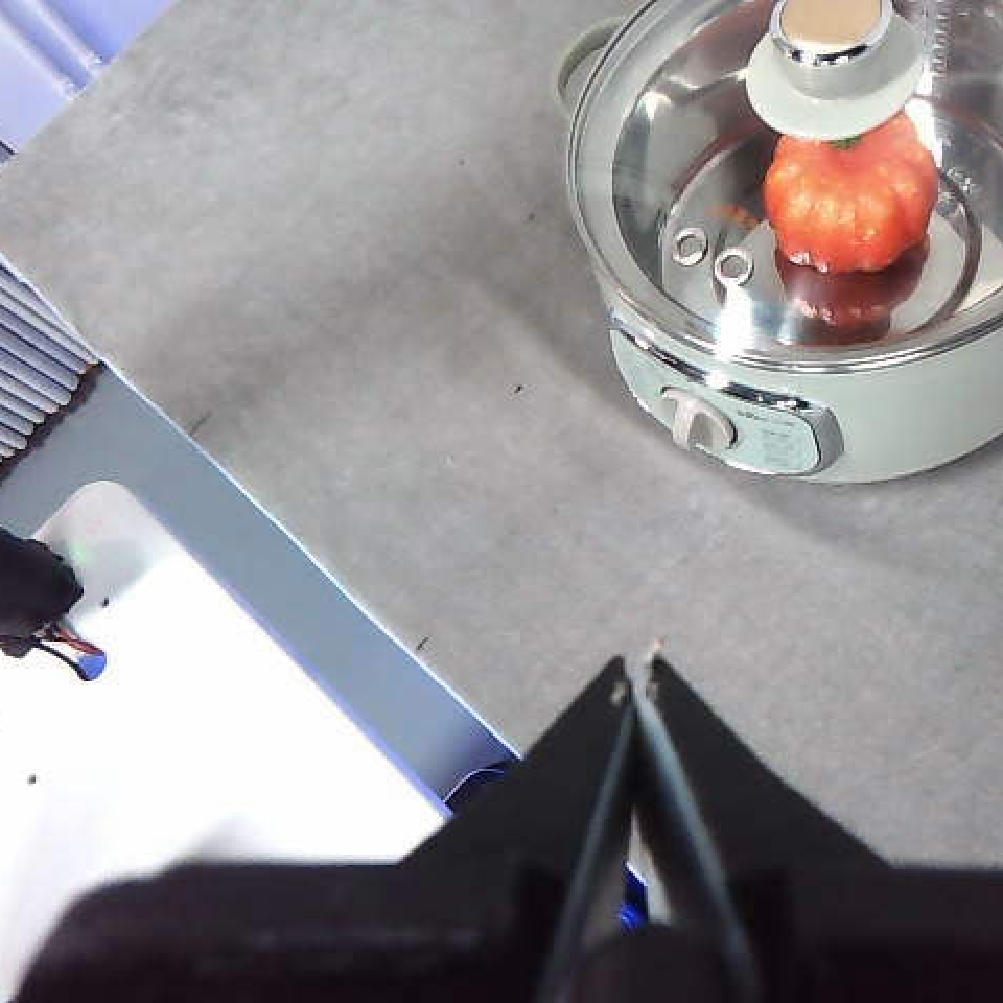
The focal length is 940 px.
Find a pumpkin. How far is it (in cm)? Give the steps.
Position in the image: (853, 193)
Endpoints: (768, 214), (937, 184)
Size in pixels = √((937 − 768)² + (214 − 184)²) = 172 px
Actual size ≈ 7.9 cm
Depth = focal length × actual size ÷ size in pixels = 940 × 7.9 ÷ 172 = 43.2 cm
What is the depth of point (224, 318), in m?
0.62
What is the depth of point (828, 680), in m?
0.46
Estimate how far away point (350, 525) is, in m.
0.54
